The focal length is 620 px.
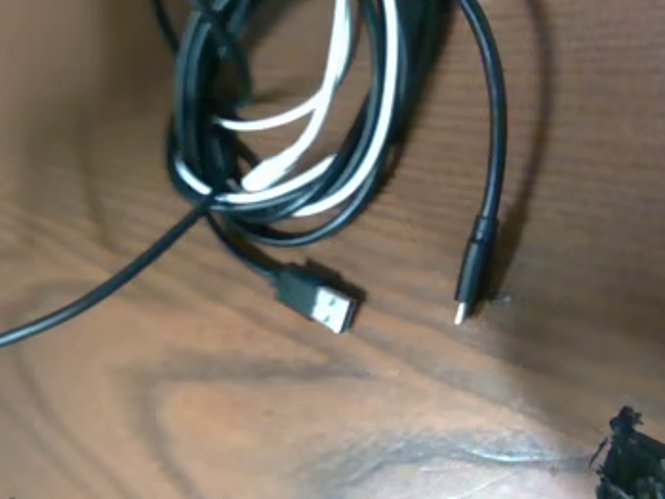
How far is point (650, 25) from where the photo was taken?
0.181 m

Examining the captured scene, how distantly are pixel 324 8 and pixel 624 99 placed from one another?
0.118 metres

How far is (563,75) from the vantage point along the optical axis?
19.0 centimetres

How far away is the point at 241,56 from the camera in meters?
0.257

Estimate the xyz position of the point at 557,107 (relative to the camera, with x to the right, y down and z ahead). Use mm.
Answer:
(65, -41, 189)

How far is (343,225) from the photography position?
8.53 inches

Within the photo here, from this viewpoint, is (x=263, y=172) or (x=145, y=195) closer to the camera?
(x=263, y=172)

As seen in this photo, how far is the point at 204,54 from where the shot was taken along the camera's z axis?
249mm

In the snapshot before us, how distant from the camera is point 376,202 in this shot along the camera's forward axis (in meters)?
0.213

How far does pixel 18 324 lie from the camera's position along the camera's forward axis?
0.306 meters

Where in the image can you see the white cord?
[382,115]

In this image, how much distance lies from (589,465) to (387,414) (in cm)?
5.8

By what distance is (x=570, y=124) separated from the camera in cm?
18.6

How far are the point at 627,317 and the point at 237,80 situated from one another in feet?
0.567

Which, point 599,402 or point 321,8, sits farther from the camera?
point 321,8

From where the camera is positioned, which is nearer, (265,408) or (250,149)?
(265,408)

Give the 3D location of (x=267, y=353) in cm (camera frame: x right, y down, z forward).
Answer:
(-2.4, 3.8, 22.1)

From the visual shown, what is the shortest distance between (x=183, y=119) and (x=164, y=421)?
0.121 m
